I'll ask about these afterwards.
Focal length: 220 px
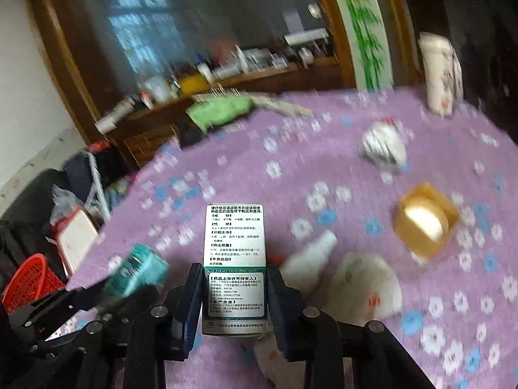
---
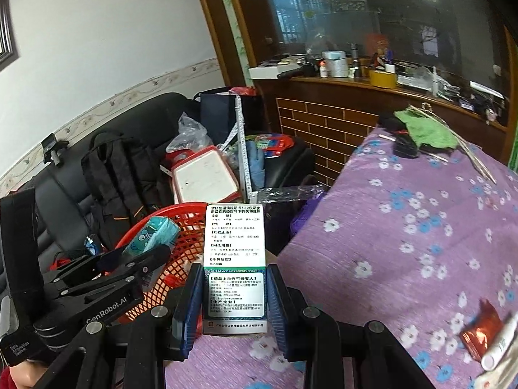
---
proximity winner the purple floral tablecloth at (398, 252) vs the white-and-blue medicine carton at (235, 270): The white-and-blue medicine carton.
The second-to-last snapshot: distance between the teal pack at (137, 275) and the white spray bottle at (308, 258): 5.3 in.
